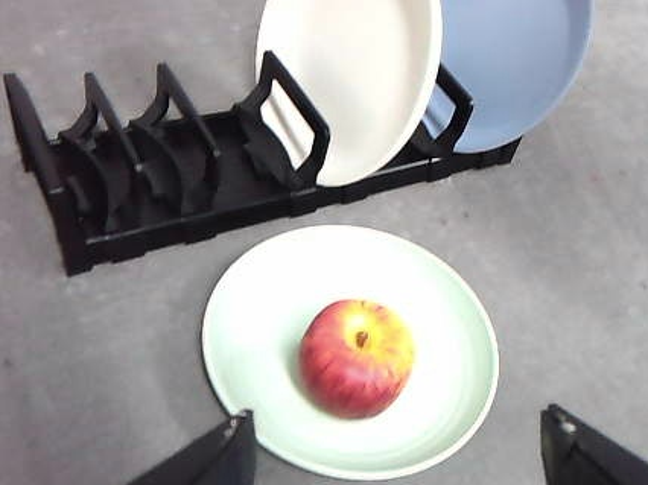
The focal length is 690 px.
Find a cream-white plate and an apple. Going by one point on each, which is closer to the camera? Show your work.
Cream-white plate: pixel (263, 301), depth ≈ 48.4 cm
Apple: pixel (355, 347), depth ≈ 40.8 cm
Comparison: 40.8 < 48.4
Answer: apple
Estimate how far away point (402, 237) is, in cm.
56.9
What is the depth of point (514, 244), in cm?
59.5
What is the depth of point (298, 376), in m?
0.46
